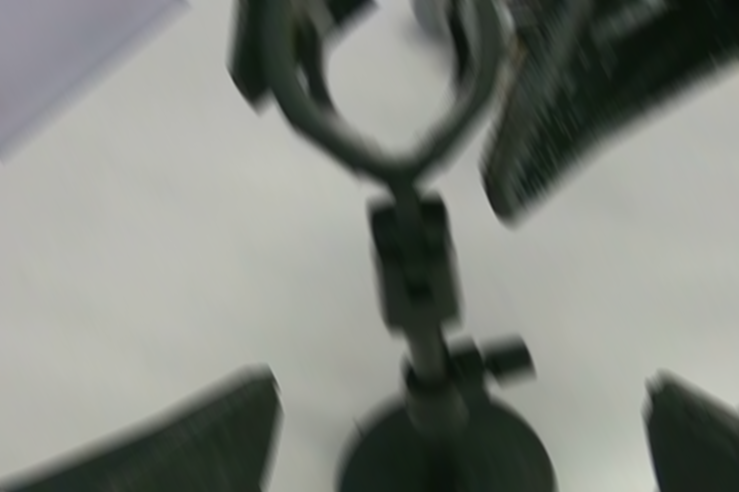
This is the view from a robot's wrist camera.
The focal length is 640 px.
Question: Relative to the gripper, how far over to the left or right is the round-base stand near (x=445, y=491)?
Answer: Left by 0.5 cm

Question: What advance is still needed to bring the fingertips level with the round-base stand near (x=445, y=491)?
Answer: About 5.7 cm

